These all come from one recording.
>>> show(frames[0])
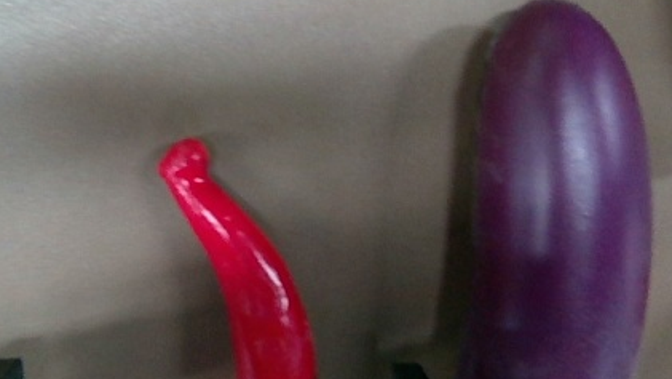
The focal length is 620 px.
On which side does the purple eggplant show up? Right.
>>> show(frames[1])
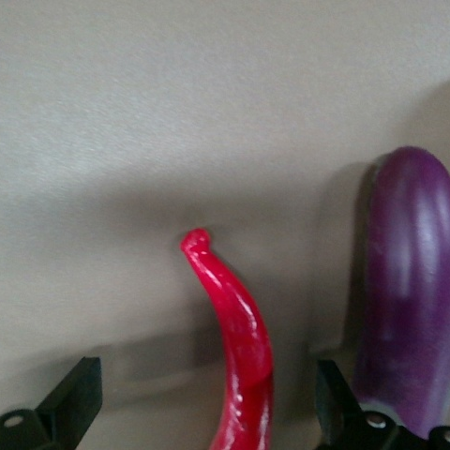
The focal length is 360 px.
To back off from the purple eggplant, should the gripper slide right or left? Left.
